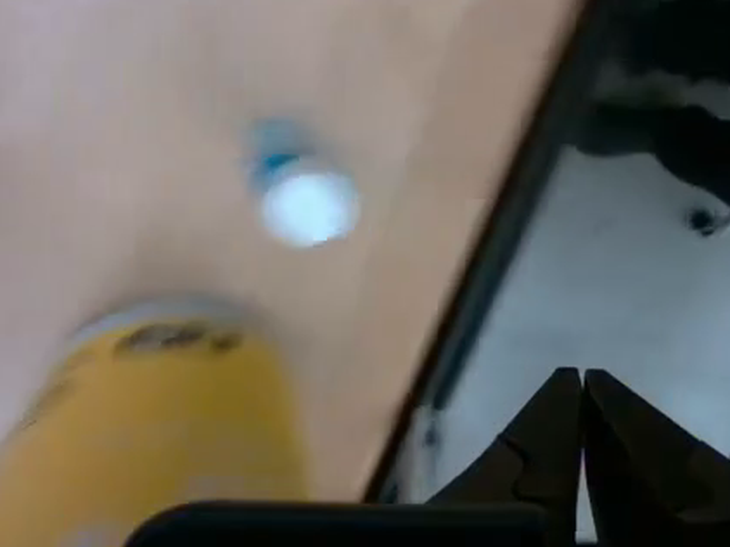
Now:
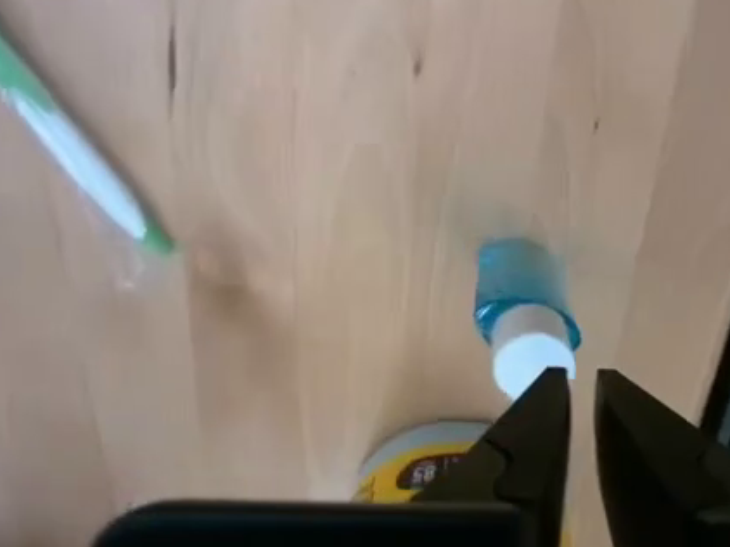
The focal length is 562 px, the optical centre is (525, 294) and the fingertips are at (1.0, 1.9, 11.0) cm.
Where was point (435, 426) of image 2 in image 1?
[170, 302]
